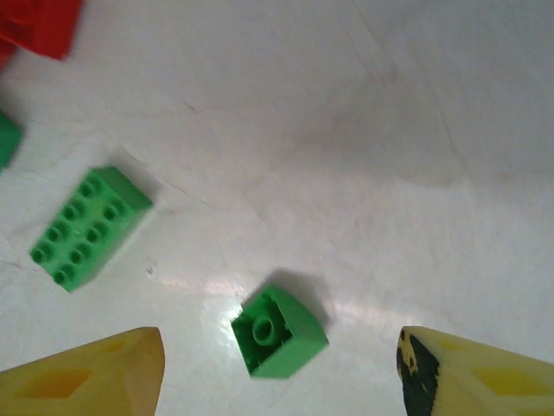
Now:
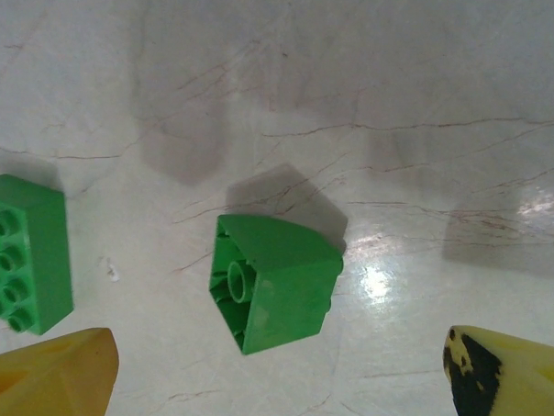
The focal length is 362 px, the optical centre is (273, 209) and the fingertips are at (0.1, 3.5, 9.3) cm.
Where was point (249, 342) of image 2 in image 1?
[257, 371]
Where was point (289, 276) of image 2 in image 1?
[304, 344]
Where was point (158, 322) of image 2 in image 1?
[163, 321]
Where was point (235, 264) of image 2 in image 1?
[267, 319]
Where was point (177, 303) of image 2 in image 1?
[189, 316]
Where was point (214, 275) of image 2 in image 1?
[241, 315]
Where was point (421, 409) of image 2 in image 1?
out of view
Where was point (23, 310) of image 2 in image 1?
[71, 270]
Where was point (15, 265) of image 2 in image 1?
[97, 241]
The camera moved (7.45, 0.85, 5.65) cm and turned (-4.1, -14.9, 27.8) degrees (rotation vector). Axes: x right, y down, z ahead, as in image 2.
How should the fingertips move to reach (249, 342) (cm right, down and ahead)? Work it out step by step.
In image 1: (257, 371)
Lens distortion: small
Without the rotation = (257, 371) rotated by (4.1, 14.9, -27.8) degrees = (422, 315)
Shift in x = 422 − 249 = 173 px
Pixels from centre = 422 − 273 = 149 px
Depth = (focal length × move right − pixels from centre × move ahead) ÷ shift = (362 × 7.45 − 149 × 5.65) ÷ 173 = (2696.9 − 841.85) ÷ 173 = 1855.05 ÷ 173 = 10.7 cm
Right of the camera = (x − centre x) × depth ÷ focal length = (249 − 273) × 10.7 ÷ 362 = -0.7 cm
Down from the camera = (y − centre y) × depth ÷ focal length = (342 − 209) × 10.7 ÷ 362 = 3.9 cm
Offset = (right, down, depth) − fingertips = (-0.7, 3.9, 10.7) − (0.1, 3.5, 9.3) = (-0.8, 0.4, 1.4) cm
Would closing now pinch that exact spot? maybe
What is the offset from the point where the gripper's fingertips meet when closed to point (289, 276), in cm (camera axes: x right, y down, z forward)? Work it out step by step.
In image 1: (304, 344)
Lens distortion: small
Without the rotation = (304, 344) rotated by (4.1, 14.9, -27.8) degrees = (456, 271)
Shift in x = 456 − 289 = 167 px
Pixels from centre = 456 − 273 = 183 px
Depth = (focal length × move right − pixels from centre × move ahead) ÷ shift = (362 × 7.45 − 183 × 5.65) ÷ 167 = (2696.9 − 1033.95) ÷ 167 = 1662.95 ÷ 167 = 10.0 cm
Right of the camera = (x − centre x) × depth ÷ focal length = (289 − 273) × 10.0 ÷ 362 = 0.4 cm
Down from the camera = (y − centre y) × depth ÷ focal length = (276 − 209) × 10.0 ÷ 362 = 1.9 cm
Offset = (right, down, depth) − fingertips = (0.4, 1.9, 10.0) − (0.1, 3.5, 9.3) = (0.3, -1.6, 0.7) cm
Would closing now pinch that exact spot? maybe
